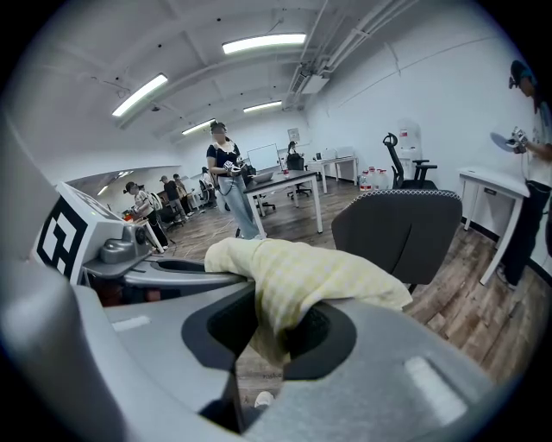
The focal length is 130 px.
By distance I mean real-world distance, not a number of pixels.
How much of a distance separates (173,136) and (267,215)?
187.80 inches

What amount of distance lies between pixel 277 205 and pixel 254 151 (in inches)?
114.28

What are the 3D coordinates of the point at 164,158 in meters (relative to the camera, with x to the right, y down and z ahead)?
(-3.917, -2.138, 3.577)

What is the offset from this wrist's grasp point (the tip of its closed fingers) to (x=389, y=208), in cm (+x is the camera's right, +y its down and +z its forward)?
(27.2, -7.6, 13.8)

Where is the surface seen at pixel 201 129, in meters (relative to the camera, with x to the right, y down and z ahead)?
(-2.773, -3.360, 4.011)

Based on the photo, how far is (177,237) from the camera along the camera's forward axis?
2.63m

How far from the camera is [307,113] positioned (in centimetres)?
408.6

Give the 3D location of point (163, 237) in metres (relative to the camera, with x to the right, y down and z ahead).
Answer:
(-2.308, 0.400, 2.219)

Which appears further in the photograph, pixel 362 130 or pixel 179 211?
pixel 179 211

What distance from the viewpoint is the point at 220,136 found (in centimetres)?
130.0

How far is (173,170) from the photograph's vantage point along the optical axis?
4178 mm

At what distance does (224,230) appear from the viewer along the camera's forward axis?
2.38 metres

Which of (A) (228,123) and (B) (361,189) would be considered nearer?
(B) (361,189)

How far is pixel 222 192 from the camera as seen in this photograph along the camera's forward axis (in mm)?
1431

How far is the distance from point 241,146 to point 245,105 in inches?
57.35

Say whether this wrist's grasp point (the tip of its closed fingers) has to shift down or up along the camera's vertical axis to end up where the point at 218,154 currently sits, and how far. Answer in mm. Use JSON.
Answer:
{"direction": "up", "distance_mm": 766}

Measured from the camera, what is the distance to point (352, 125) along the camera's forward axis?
2349 millimetres

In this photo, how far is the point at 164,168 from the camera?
12.114 ft

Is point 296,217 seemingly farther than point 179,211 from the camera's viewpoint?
No

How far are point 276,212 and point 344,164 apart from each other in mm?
2370

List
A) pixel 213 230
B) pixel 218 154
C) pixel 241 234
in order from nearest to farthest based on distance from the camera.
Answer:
pixel 218 154 < pixel 241 234 < pixel 213 230

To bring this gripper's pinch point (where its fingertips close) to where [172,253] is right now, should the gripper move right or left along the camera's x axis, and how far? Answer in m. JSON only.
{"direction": "left", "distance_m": 1.870}

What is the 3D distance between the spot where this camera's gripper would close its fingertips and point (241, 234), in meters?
1.84

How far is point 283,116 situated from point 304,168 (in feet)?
9.43

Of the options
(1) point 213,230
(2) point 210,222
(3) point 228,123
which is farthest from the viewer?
(3) point 228,123

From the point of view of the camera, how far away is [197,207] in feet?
15.72

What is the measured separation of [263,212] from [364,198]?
2293 millimetres
